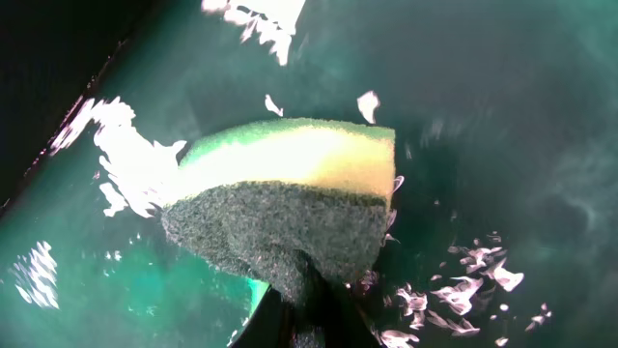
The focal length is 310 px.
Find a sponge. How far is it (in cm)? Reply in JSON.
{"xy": [289, 193], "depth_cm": 7.2}
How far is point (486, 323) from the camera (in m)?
0.099
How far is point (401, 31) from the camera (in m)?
0.081
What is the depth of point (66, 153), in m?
0.096
